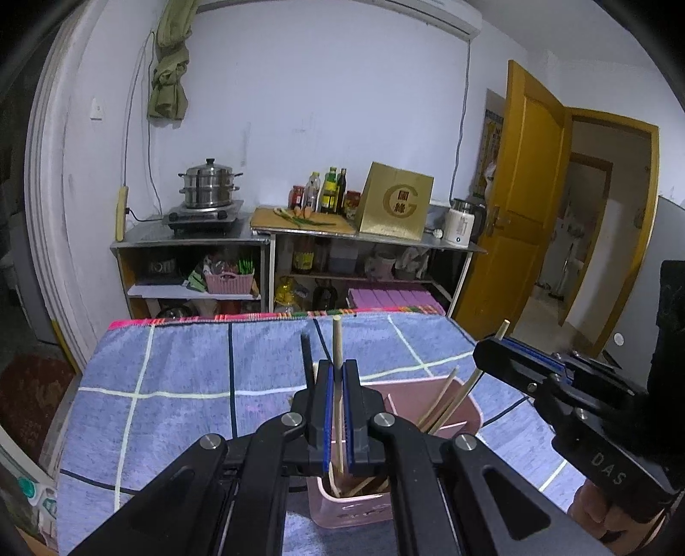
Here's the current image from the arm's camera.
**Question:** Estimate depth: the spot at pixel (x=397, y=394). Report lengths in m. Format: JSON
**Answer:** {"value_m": 0.235}

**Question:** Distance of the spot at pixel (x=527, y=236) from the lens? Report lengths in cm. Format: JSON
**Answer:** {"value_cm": 140.2}

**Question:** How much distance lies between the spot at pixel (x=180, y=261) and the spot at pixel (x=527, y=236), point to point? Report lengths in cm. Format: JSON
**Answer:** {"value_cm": 206.6}

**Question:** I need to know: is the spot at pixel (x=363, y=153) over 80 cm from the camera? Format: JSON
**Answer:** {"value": true}

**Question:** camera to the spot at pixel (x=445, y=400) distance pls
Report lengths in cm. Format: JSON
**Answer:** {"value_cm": 24.1}

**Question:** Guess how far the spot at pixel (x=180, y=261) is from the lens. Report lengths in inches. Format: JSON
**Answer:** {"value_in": 42.9}

